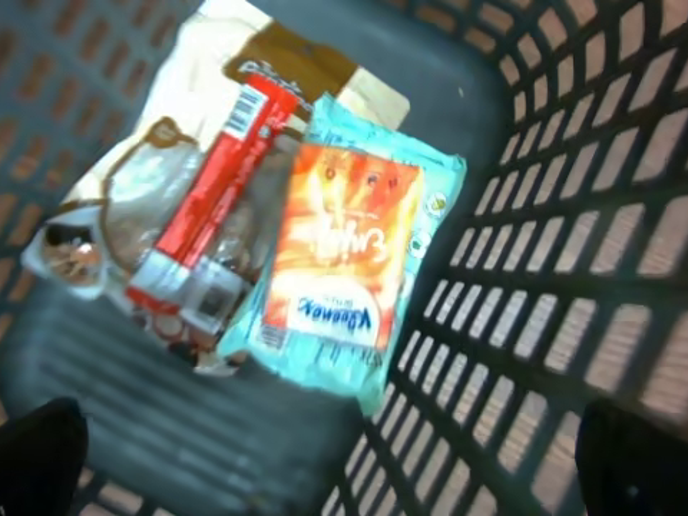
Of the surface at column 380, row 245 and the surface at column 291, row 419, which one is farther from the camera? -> The surface at column 291, row 419
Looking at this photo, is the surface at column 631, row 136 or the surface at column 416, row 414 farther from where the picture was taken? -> The surface at column 416, row 414
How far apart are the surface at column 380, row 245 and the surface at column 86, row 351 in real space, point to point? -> 23.1cm
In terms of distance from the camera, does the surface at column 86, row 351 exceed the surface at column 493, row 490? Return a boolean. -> True
